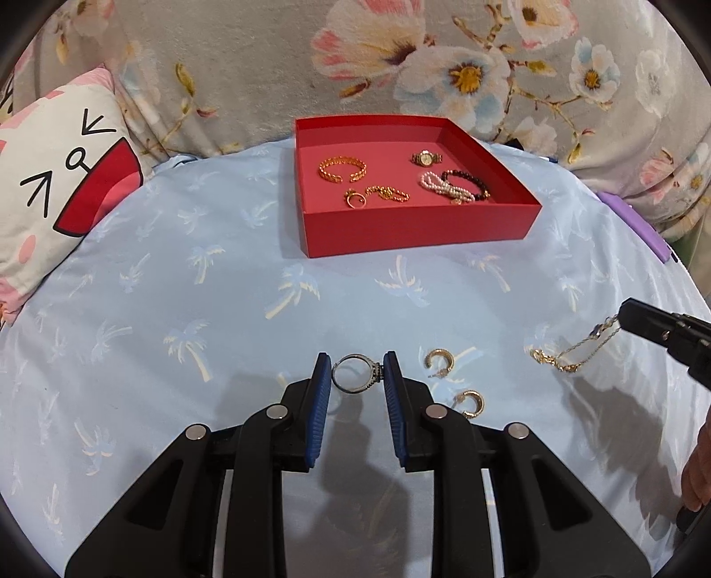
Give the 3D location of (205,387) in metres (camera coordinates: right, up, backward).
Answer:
(-0.093, -0.061, -0.143)

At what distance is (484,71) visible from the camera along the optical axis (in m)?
0.33

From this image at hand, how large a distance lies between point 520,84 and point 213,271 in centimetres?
58.3

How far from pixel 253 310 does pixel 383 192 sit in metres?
0.20

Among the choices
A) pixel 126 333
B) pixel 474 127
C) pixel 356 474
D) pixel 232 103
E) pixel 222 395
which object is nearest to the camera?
pixel 356 474

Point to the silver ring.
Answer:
(356,372)

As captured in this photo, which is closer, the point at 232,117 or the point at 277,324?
the point at 277,324

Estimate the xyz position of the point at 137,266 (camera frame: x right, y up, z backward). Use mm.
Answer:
(-228, 23, -218)

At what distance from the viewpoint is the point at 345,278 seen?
0.705 ft

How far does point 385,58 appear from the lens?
0.32 meters

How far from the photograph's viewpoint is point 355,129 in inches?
14.27

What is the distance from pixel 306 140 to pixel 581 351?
0.42 meters

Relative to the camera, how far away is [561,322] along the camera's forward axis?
18.7 cm

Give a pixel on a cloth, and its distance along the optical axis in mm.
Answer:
[178, 285], 203 mm

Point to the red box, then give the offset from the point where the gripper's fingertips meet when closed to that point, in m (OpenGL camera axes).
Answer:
(422, 231), offset (0.059, 0.084, -0.100)

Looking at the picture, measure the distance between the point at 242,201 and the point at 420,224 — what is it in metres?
0.20

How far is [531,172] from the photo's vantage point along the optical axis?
36.6cm

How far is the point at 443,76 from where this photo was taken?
0.34 metres

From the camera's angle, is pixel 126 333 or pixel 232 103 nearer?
pixel 126 333

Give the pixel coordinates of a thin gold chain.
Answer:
[573, 354]

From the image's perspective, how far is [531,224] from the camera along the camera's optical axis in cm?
24.8
